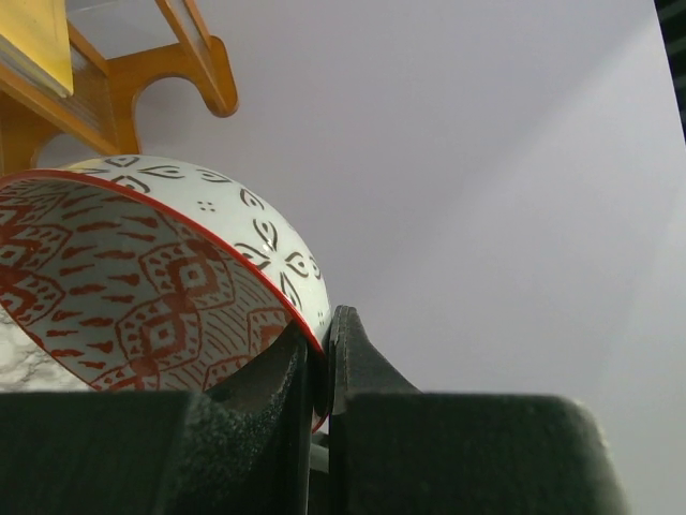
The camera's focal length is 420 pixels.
The scene depth at the surface at (508, 327) is 641 mm.
Measured from the camera, the surface at (400, 69) is 611 mm away.
Between the surface at (31, 49) and the surface at (428, 260), the lens is nearest to the surface at (31, 49).
